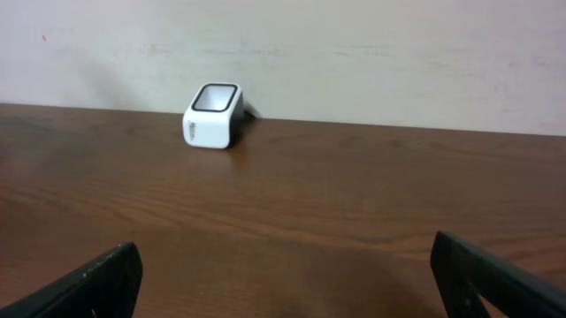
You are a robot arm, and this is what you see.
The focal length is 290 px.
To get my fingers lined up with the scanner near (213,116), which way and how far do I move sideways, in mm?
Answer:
left: 119
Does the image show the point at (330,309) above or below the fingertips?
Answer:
below
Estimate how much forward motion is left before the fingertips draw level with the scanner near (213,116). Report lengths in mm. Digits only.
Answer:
410
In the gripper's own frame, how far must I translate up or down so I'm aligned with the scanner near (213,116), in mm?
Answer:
down: 69
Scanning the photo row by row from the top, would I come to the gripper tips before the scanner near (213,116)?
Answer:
no
